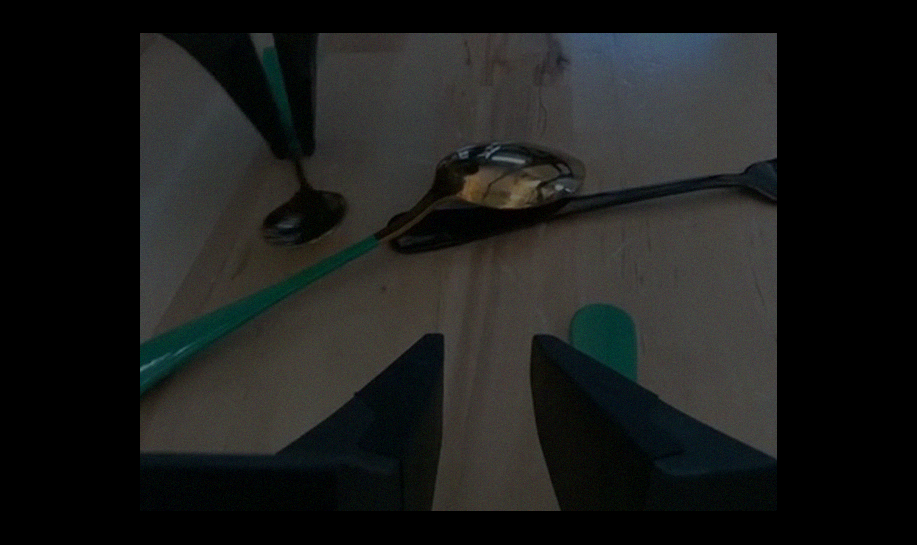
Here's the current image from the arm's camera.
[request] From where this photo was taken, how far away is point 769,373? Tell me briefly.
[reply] Measured from the camera, point 769,373 is 15.4 centimeters away.
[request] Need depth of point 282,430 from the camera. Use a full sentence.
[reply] Seen from the camera, point 282,430 lies at a depth of 15.0 centimeters.
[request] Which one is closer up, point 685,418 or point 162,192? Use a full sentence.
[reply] In this photo, of point 685,418 and point 162,192, the one closer to the camera is point 685,418.
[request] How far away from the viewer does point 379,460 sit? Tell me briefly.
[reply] The camera's distance to point 379,460 comes out to 5.7 centimeters.
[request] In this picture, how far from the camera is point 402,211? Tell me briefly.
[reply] The camera is separated from point 402,211 by 20.1 centimeters.
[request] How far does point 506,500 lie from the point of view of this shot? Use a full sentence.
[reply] Seen from the camera, point 506,500 lies at a depth of 13.6 centimeters.
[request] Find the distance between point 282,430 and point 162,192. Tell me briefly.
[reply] From point 282,430 to point 162,192 it is 13.2 centimeters.
